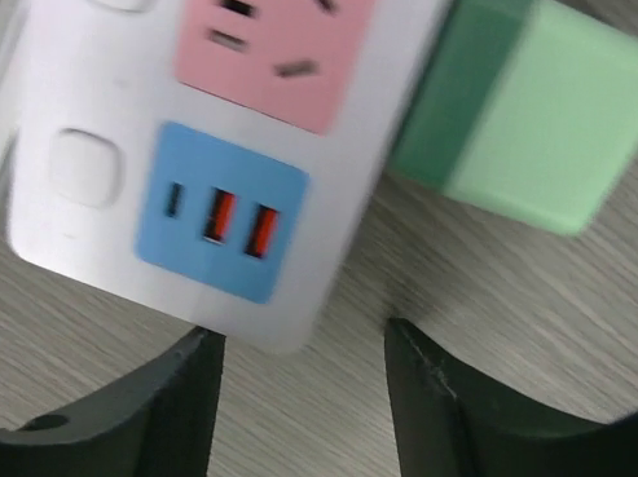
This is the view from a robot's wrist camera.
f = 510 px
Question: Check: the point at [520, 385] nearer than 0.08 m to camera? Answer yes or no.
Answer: no

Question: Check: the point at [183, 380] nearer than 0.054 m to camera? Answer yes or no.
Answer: no

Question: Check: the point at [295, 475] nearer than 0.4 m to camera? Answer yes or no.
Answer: yes

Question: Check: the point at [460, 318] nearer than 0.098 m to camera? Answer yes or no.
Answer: no

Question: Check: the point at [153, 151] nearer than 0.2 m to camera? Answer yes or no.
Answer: yes

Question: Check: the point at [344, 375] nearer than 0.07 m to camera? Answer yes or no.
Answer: no

